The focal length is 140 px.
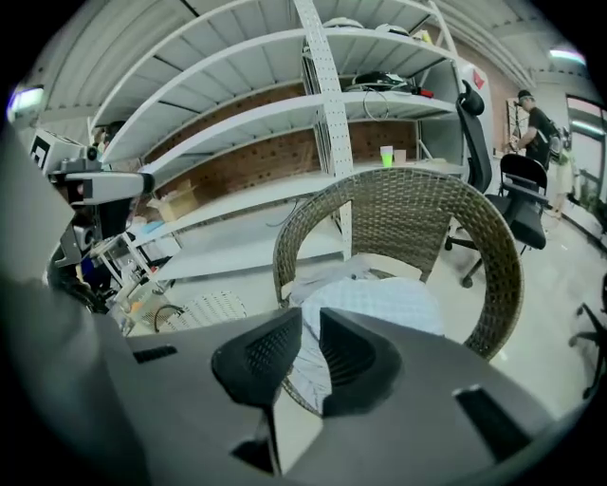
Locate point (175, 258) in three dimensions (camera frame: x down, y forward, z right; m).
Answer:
(0.225, 1.305, -1.534)

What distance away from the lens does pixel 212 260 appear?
109.9cm

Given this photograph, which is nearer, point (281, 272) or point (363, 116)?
point (281, 272)

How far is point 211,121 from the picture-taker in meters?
0.950

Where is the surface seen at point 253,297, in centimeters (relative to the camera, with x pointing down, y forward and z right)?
(40.4, 91.7, -37.8)

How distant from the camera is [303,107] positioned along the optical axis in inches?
21.21

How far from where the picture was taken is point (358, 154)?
1.203m

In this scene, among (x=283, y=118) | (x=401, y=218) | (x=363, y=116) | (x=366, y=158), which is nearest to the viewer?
(x=401, y=218)

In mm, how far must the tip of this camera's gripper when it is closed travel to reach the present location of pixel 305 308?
263

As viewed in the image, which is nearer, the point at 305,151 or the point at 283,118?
the point at 283,118

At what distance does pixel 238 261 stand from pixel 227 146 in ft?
3.235

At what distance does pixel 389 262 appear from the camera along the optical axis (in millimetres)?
433

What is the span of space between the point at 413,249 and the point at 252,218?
1456mm

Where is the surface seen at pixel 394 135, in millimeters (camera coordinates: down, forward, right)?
(-1017, 1092, 839)

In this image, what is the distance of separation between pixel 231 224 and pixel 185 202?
614 mm

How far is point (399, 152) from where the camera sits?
721mm

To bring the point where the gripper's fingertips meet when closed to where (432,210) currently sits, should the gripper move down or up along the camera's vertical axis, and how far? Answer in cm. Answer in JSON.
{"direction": "up", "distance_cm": 12.5}

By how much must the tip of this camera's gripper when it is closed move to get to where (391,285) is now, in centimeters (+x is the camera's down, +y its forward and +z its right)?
(7.7, 25.6, 24.2)

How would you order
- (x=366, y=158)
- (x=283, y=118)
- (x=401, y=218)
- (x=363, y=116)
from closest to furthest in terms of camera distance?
(x=401, y=218)
(x=283, y=118)
(x=363, y=116)
(x=366, y=158)

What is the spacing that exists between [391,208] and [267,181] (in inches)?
47.85

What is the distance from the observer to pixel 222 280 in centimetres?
112.8

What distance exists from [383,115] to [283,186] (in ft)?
3.515

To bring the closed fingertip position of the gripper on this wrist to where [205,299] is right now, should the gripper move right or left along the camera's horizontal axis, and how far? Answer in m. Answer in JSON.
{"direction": "left", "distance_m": 0.376}

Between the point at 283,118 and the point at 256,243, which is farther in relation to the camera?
the point at 256,243

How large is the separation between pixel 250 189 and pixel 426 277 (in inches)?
50.21

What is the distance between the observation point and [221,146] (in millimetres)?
924

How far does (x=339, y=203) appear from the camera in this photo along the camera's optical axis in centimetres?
43.0
